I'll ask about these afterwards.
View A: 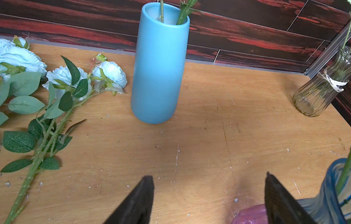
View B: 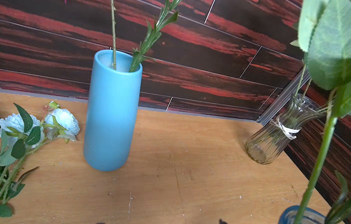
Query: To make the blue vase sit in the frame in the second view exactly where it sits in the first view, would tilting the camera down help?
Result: yes
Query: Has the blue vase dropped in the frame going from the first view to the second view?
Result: yes
